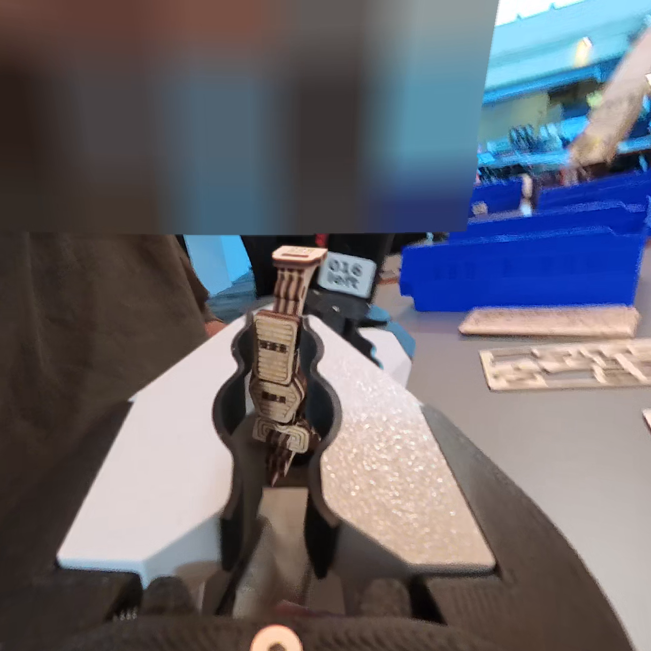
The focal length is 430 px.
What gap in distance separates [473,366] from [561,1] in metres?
6.808

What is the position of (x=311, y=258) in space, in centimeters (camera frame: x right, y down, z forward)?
(-0.5, -2.1, 14.0)

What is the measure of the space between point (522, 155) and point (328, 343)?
5752 millimetres

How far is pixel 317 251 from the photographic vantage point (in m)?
0.149

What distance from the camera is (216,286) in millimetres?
4406

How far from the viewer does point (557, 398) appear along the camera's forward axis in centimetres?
39.2

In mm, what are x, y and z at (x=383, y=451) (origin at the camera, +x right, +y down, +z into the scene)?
(11, 24, 82)

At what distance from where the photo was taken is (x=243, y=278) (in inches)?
184.12

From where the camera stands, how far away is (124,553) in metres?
0.059

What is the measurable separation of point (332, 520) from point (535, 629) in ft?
0.098

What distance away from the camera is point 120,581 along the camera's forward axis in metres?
0.056

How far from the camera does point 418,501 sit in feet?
0.239

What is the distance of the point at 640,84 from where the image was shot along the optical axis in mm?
1191

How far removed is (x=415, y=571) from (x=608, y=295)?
0.596 meters

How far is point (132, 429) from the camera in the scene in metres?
0.082

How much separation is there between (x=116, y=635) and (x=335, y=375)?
0.068 m

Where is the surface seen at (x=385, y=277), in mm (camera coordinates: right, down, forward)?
(124, -99, 965)
